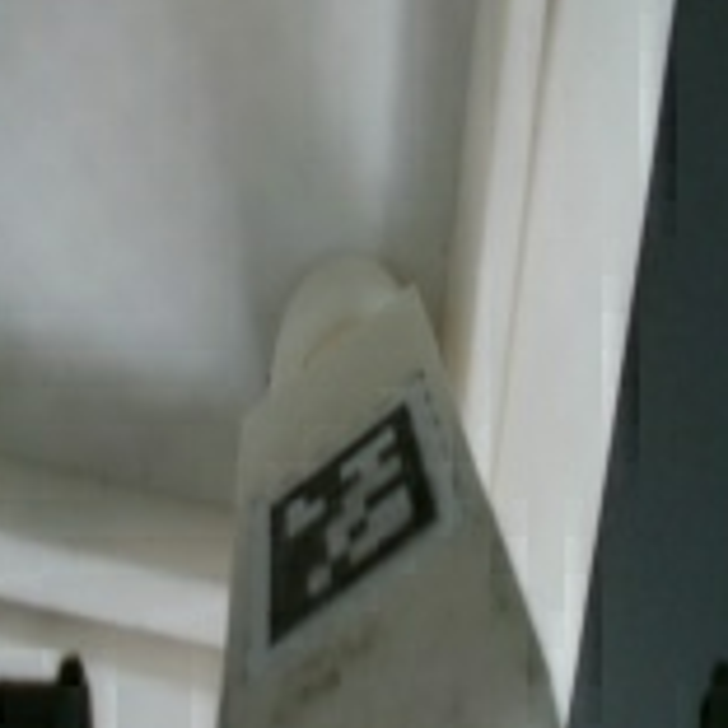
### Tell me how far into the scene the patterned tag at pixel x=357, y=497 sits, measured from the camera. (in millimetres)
94

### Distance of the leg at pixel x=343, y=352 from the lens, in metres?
0.12

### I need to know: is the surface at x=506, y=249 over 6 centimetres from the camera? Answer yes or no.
Yes.

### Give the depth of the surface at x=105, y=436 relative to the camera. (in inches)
6

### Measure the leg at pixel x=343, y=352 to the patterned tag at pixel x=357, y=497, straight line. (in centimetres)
3

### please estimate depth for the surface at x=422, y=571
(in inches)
3

